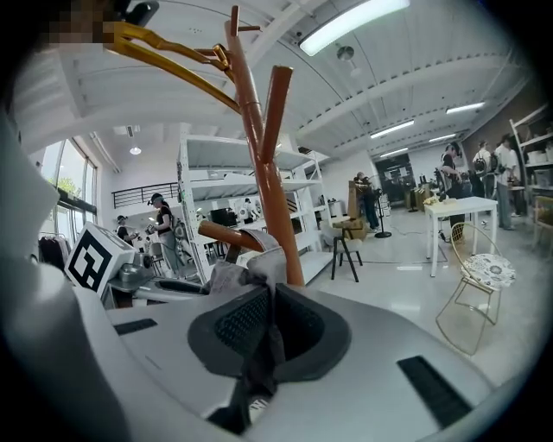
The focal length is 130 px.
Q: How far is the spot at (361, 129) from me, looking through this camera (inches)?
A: Relative to the camera, the spot at (361, 129) sits at a depth of 115.8 inches.
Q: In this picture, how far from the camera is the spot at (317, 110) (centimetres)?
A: From where the picture was taken, the spot at (317, 110) is about 216.8 centimetres away.
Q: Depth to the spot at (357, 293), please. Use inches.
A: From the viewpoint of this photo, the spot at (357, 293) is 48.0 inches away.
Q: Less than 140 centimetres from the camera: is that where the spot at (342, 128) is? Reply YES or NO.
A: NO.
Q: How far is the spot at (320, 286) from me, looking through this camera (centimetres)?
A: The depth of the spot at (320, 286) is 158.0 centimetres.
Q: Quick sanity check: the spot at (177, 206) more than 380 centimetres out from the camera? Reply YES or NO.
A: YES.
